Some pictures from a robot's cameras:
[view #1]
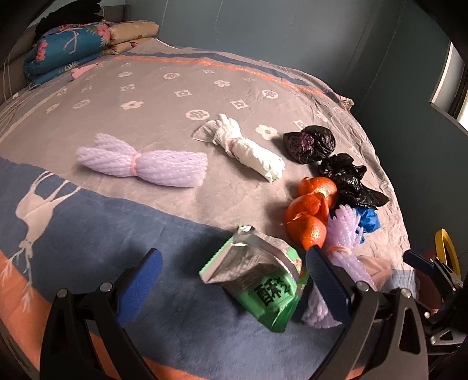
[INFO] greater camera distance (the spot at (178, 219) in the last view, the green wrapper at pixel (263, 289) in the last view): spot at (178, 219) in the last view
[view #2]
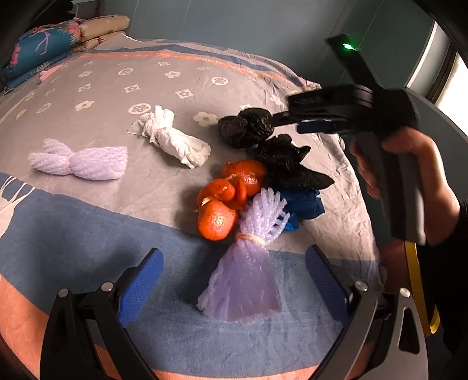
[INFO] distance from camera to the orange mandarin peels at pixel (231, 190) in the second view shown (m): 0.177
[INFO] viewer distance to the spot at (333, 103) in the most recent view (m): 0.122
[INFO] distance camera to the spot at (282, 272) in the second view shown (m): 0.172
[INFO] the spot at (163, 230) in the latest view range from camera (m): 0.163
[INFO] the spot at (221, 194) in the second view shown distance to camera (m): 0.168
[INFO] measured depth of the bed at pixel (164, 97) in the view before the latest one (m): 0.333
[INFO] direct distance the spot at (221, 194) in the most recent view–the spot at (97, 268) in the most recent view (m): 0.139
